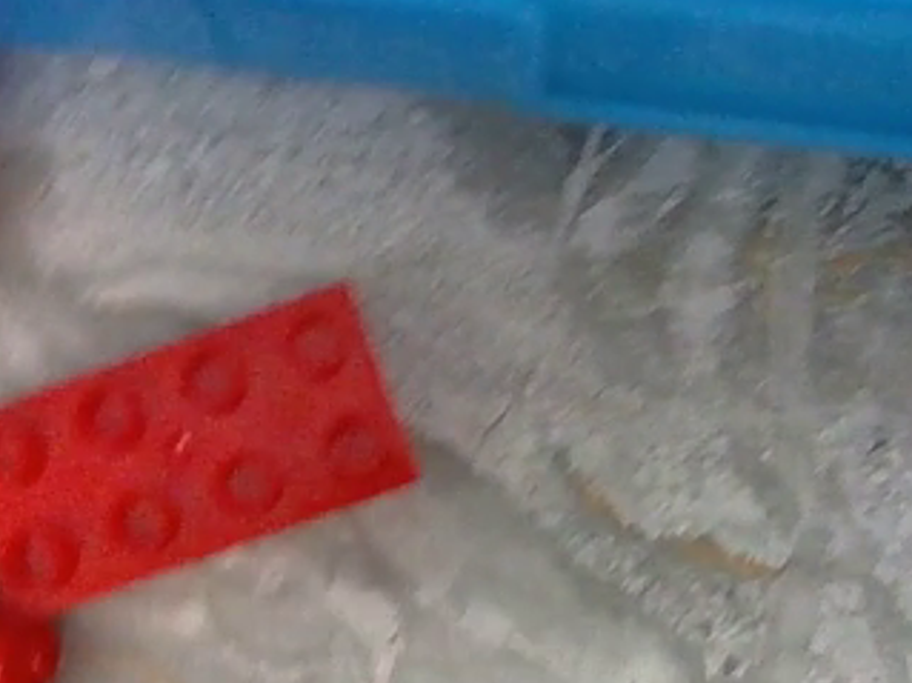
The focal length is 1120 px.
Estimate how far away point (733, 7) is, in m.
0.132
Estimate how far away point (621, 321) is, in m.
0.182
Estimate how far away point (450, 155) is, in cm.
18.7
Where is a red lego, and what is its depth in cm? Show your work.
Pixel: (253, 430)
Edge pixels: (144, 355), (215, 551)
Apparent size = sqrt((215 - 144)^2 + (551 - 355)^2) = 208 px
Physical size ≈ 3.1 cm
Depth = focal length * physical size / apparent size = 1120 * 3.1 / 208 = 16.7 cm
